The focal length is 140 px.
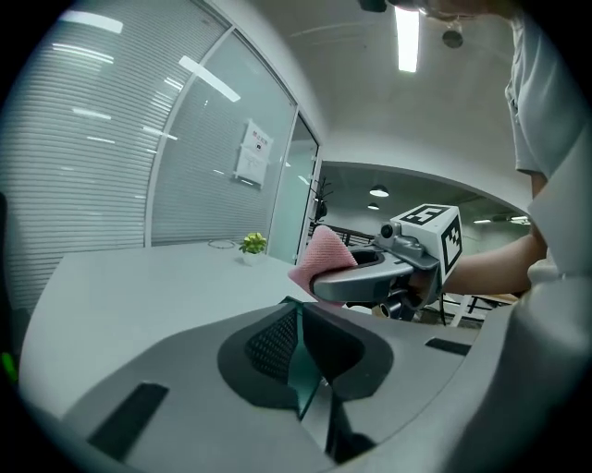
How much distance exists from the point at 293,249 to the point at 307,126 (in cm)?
184.8

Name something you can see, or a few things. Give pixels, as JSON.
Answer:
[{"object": "box", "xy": [301, 365]}]

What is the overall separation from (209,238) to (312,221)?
1662 millimetres

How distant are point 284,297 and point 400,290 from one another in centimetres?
37.2

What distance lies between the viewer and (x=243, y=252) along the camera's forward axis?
0.609 m

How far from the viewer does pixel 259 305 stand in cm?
36.2

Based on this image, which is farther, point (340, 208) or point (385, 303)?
point (340, 208)

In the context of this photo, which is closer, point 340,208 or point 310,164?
point 310,164

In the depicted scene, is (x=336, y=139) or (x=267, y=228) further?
(x=336, y=139)

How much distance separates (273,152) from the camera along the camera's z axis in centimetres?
117.1

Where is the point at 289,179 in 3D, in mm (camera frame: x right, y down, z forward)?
(-78, -720, 1703)

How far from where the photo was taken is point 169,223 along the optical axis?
0.608 m

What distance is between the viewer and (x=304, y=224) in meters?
2.279

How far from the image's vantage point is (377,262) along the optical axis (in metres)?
0.130

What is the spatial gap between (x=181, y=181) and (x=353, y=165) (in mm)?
2317

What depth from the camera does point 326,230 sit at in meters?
0.126

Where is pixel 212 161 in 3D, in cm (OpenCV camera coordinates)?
(-51.7, -46.4, 72.7)

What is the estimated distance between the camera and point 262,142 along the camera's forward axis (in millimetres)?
1017
